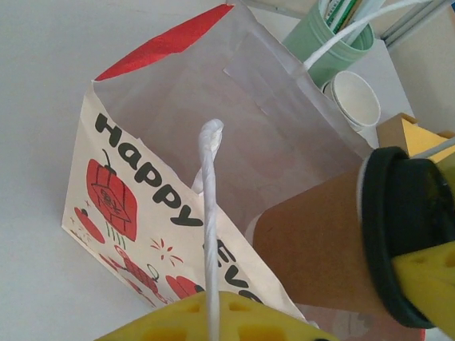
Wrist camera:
**Work out how far the gripper fingertips are from the takeout coffee @ (x=317, y=247). Measure in millimetres. Digits only.**
88

**What is the forward (approach-axis) distance from the jaw tips to the white cup @ (x=354, y=100)? Measure in millimetres. Digits only.**
373

**Align with the white cup @ (x=354, y=100): left or right?**
right

